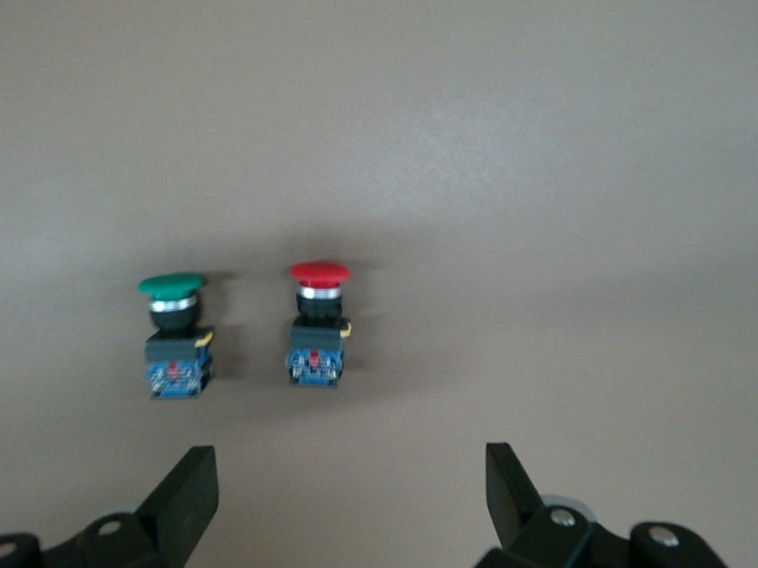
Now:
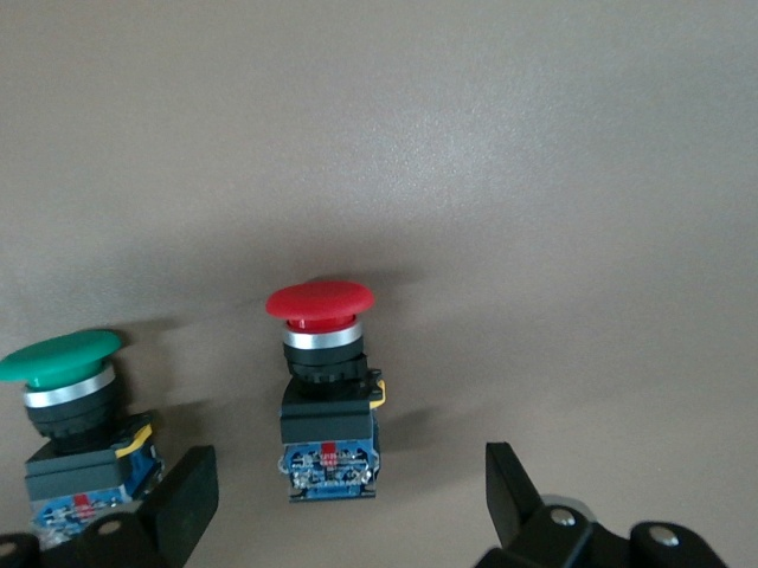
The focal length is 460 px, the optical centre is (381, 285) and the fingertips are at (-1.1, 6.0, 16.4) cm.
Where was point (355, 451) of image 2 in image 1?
[329, 357]
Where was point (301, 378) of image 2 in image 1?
[304, 313]
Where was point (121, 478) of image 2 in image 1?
[196, 357]
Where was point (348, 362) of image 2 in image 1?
[331, 308]
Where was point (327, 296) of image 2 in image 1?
[324, 270]
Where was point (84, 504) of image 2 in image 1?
[175, 367]
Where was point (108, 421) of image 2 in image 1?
[190, 326]
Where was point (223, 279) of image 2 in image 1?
[265, 253]
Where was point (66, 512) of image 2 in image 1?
[164, 371]
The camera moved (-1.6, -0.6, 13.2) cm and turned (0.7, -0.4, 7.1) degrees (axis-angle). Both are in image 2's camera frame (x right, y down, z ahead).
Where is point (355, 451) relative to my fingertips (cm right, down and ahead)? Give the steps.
Match in image 1: (329, 357)
Lens distortion: small
Corrected for the turn = (329, 357) rotated by (-0.7, 0.4, -7.1) degrees = (342, 368)
Parallax in y = 368 − 451 = -83 px
Pixels from centre = 368 − 285 = 83 px
Depth = (focal length × move down − pixels from centre × move ahead) / parallax = (460 × (-0.6) − 83 × 13.2) / (-83) = (-276 − 1095.6) / (-83) = -1371.6 / (-83) = 16.5 cm
Right of the camera = (x − centre x) × depth / focal length = (355 − 381) × 16.5 / 460 = -0.9 cm
Down from the camera = (y − centre y) × depth / focal length = (451 − 285) × 16.5 / 460 = 6.0 cm
Offset = (right, down, depth) − fingertips = (-0.9, 6.0, 16.5) − (-1.1, 6.0, 16.4) = (0.2, 0.0, 0.1) cm
Is that point where the fingertips would close? yes
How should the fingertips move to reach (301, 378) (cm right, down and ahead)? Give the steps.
Match in image 1: (304, 313)
Lens distortion: small
Corrected for the turn = (304, 313) rotated by (-0.7, 0.4, -7.1) degrees = (312, 328)
Parallax in y = 328 − 378 = -50 px
Pixels from centre = 328 − 285 = 43 px
Depth = (focal length × move down − pixels from centre × move ahead) / parallax = (460 × (-0.6) − 43 × 13.2) / (-50) = (-276 − 567.6) / (-50) = -843.6 / (-50) = 16.9 cm
Right of the camera = (x − centre x) × depth / focal length = (301 − 381) × 16.9 / 460 = -2.9 cm
Down from the camera = (y − centre y) × depth / focal length = (378 − 285) × 16.9 / 460 = 3.4 cm
Offset = (right, down, depth) − fingertips = (-2.9, 3.4, 16.9) − (-1.1, 6.0, 16.4) = (-1.8, -2.6, 0.5) cm
Is that point where the fingertips would close? no
